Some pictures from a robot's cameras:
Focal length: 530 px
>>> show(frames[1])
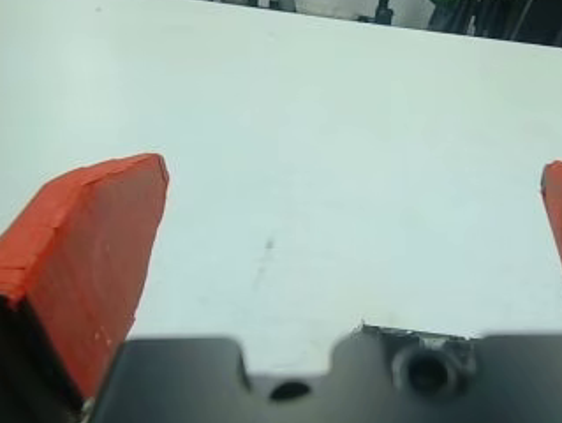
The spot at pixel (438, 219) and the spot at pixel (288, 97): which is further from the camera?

the spot at pixel (288, 97)

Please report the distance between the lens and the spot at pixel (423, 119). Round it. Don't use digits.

thirty-eight centimetres

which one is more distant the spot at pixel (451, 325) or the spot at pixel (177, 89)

the spot at pixel (177, 89)

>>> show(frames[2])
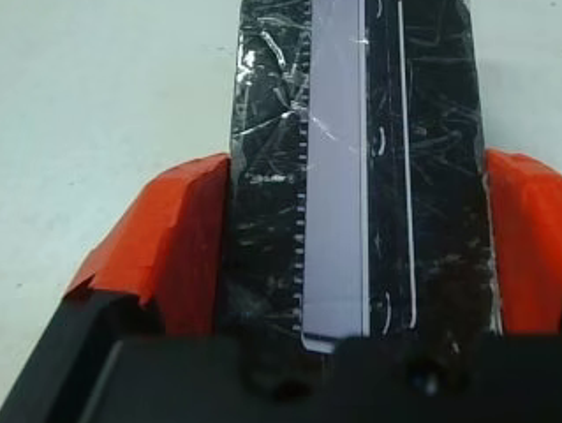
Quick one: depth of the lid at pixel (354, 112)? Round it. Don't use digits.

twelve centimetres

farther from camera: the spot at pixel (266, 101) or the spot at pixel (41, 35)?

the spot at pixel (41, 35)

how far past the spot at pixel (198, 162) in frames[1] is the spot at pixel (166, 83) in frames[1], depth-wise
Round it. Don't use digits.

ten centimetres

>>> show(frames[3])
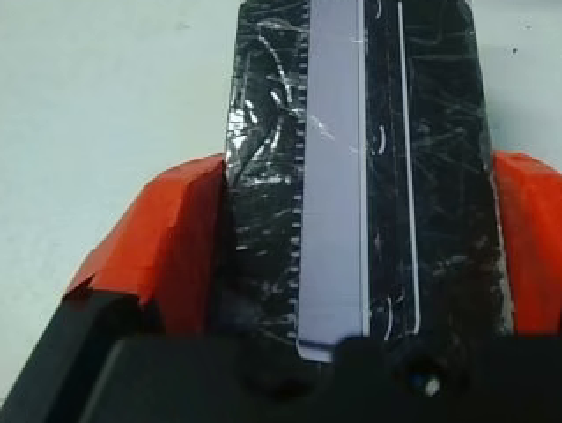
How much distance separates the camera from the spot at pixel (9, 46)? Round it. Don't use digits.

nineteen centimetres

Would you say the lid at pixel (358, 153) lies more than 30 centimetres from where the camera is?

no

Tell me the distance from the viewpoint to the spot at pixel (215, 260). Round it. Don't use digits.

eleven centimetres

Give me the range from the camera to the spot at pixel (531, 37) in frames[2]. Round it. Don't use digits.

nineteen centimetres

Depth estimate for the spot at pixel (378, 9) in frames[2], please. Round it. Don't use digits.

thirteen centimetres

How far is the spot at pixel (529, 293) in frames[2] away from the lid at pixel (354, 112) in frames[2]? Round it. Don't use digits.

six centimetres

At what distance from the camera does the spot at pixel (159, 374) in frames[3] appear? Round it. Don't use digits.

six centimetres

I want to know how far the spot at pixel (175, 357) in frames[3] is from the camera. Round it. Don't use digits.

six centimetres

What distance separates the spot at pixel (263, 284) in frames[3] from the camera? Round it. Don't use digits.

eleven centimetres

